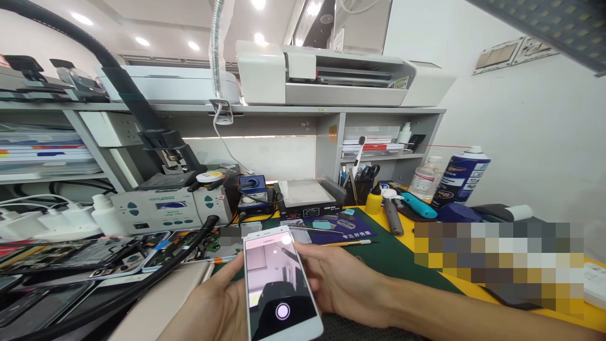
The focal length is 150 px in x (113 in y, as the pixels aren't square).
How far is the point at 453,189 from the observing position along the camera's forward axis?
0.382m

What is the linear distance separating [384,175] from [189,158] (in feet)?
2.242

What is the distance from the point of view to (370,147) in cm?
42.5

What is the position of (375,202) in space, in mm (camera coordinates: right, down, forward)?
(193, 109, 390)

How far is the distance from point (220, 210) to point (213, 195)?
0.159 feet

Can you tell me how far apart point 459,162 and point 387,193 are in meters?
0.189

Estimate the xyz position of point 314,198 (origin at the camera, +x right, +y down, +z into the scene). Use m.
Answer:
(0.036, 0.097, 0.392)

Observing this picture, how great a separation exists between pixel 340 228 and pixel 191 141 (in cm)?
55.8

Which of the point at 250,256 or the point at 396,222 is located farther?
the point at 396,222

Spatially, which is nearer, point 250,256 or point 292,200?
point 250,256

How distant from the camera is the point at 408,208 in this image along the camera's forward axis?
0.408 meters

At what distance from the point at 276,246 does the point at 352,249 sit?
0.530 feet

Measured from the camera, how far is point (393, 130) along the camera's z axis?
0.442 m

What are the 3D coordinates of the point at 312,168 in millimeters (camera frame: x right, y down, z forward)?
(48, -13, 620)

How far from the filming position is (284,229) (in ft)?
0.762

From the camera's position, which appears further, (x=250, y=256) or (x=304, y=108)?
(x=304, y=108)

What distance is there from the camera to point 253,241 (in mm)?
213

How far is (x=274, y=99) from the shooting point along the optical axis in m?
0.322

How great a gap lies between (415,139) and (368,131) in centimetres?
21.2

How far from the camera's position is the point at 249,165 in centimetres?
55.8

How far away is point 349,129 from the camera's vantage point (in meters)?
0.412
